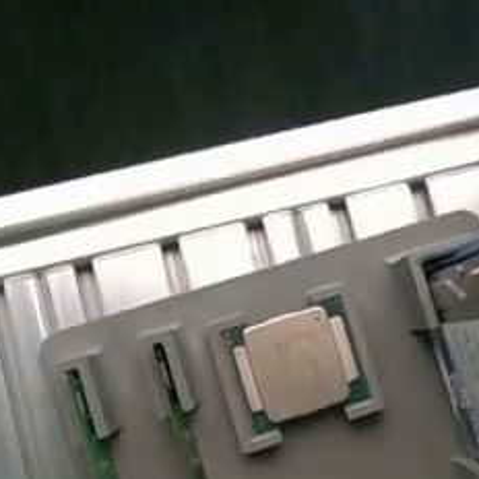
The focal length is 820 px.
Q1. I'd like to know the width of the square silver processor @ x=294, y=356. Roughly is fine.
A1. 4 centimeters

